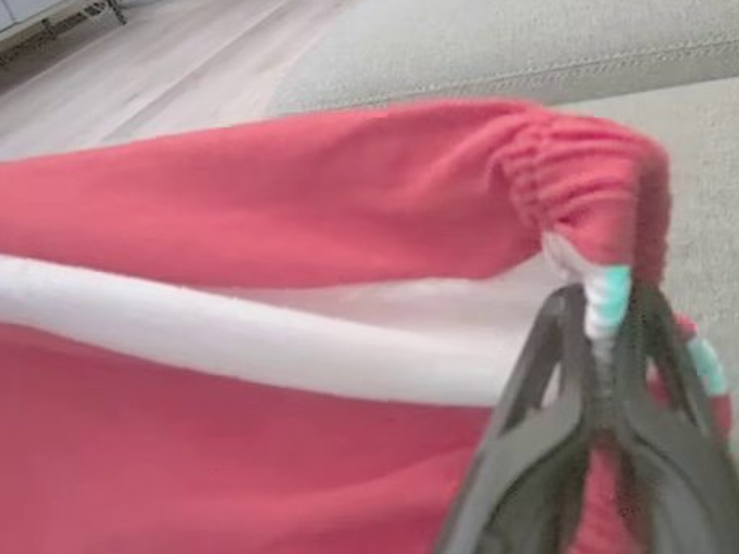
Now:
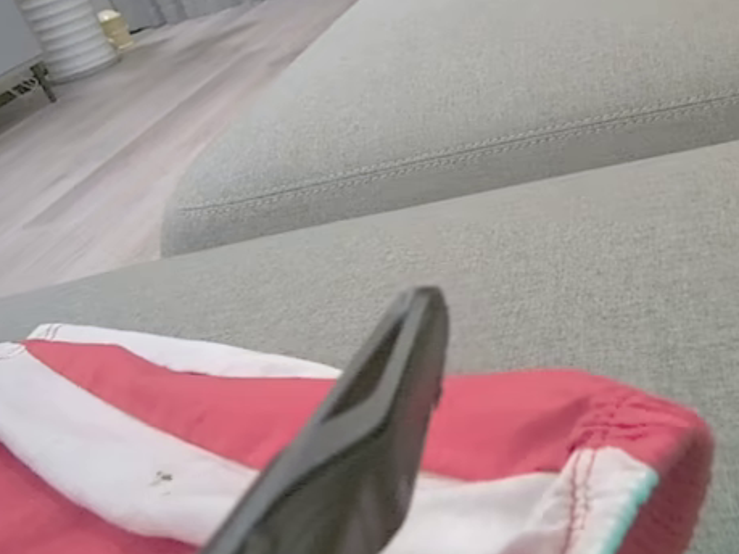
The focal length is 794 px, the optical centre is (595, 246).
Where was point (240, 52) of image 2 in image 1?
out of view
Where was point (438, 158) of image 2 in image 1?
[526, 76]
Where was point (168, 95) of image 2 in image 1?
[235, 23]
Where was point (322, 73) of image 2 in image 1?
out of view
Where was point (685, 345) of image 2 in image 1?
out of view
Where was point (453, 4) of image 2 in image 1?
out of view
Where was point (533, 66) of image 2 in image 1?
out of view
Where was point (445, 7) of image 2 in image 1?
out of view
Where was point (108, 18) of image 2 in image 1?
out of view
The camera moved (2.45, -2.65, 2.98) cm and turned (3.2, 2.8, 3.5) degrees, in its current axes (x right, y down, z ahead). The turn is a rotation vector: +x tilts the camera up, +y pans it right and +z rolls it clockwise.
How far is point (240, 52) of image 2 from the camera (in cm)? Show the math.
Same point in image 1: out of view, so can't triangulate
Depth by eye: about 274.3 cm
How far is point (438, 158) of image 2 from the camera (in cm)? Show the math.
Same point in image 1: (526, 76)
Lens distortion: small
With the camera's turn undone = (526, 76) rotated by (-3.2, -2.8, -3.5) degrees = (479, 127)
Parallax in x = 479 - 438 = 41 px
Pixels from centre = 479 - 595 = -116 px
Depth = (focal length * move right - pixels from centre * move ahead) / parallax = (794 * 2.45 - (-116) * 2.98) / 41 = (1945.3 - (-345.68)) / 41 = 2290.98 / 41 = 55.9 cm
